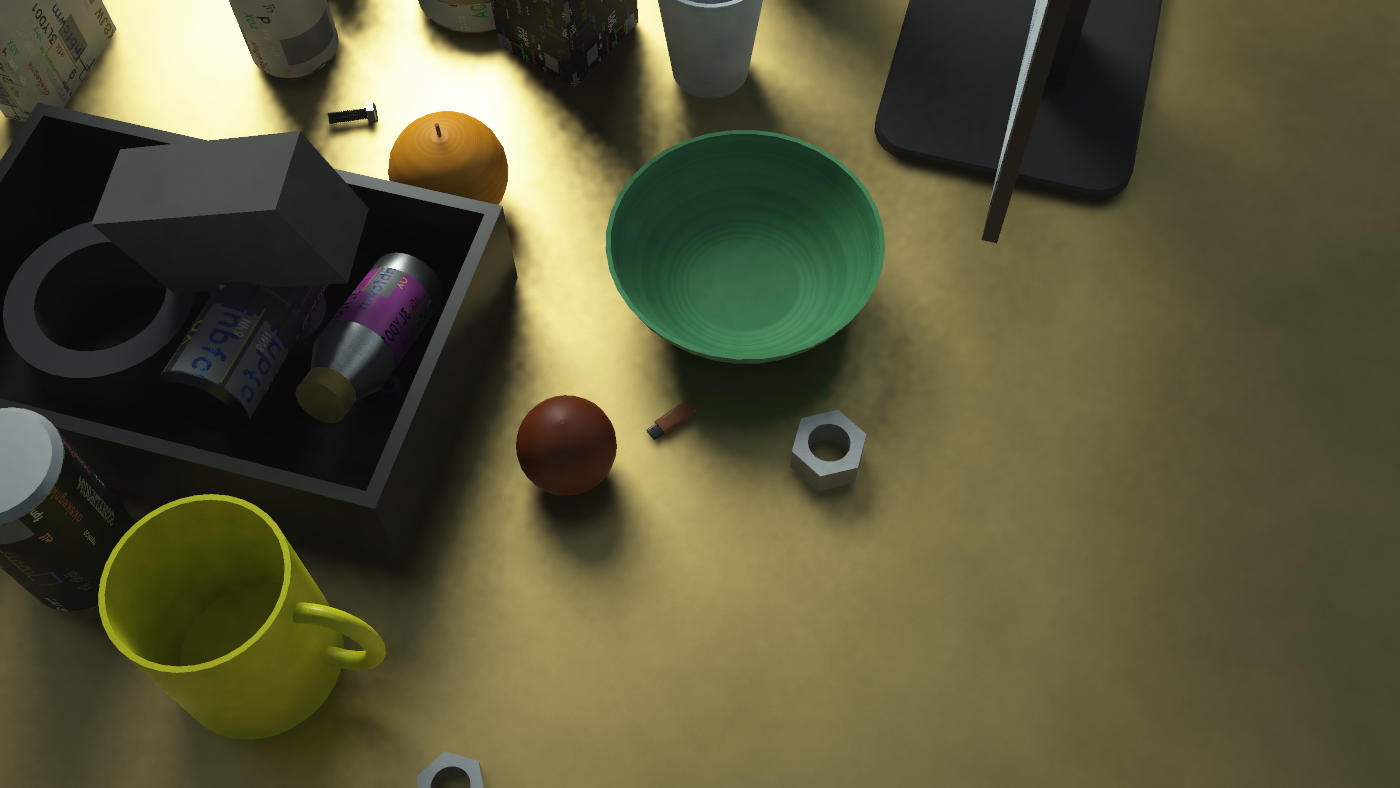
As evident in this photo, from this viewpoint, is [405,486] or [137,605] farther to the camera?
[405,486]

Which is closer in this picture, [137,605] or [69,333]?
[137,605]

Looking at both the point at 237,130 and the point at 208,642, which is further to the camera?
the point at 237,130

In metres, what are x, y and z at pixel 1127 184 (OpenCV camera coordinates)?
(0.277, -0.136, 0.919)

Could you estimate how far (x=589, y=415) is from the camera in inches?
30.91

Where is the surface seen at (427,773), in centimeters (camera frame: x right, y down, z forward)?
(-13.9, 19.4, 72.5)

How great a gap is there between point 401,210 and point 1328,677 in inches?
22.98

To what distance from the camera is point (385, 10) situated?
100.3 cm

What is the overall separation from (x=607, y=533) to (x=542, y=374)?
0.113m

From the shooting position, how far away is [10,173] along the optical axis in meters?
0.845

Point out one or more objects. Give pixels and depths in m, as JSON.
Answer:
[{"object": "block", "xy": [233, 213], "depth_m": 0.737}, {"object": "nut", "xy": [836, 433], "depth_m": 0.825}]

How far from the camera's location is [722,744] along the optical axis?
74.8cm

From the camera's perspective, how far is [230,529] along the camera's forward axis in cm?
72.6

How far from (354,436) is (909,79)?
1.427ft

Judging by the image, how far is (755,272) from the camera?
88.8cm

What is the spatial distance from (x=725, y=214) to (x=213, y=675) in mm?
421

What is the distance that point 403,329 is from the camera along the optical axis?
0.818 metres

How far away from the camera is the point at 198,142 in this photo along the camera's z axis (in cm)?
77.1
